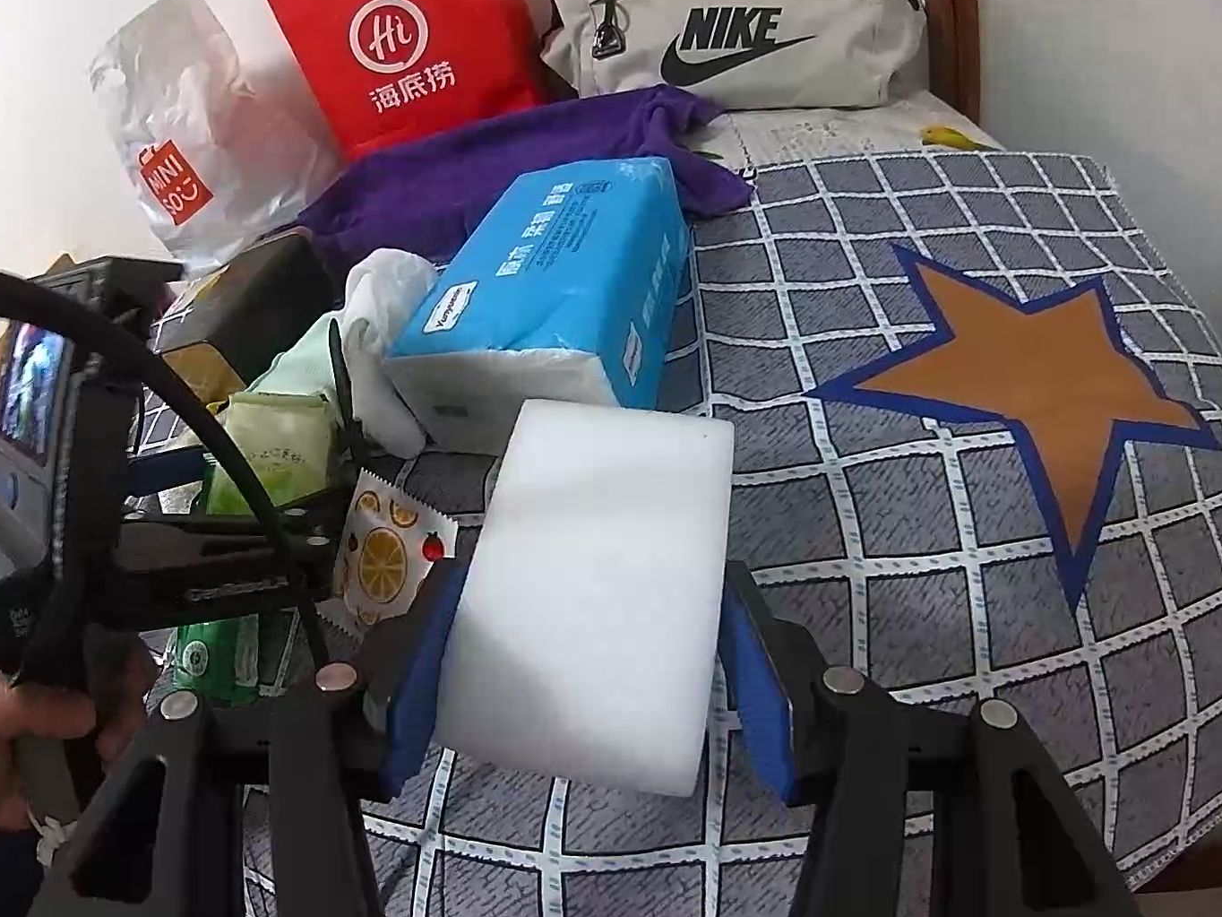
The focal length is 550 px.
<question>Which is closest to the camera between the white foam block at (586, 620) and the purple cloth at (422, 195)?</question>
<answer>white foam block</answer>
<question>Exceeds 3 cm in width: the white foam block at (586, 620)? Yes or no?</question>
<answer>Yes</answer>
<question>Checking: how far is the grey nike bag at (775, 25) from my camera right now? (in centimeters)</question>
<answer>35.9</answer>
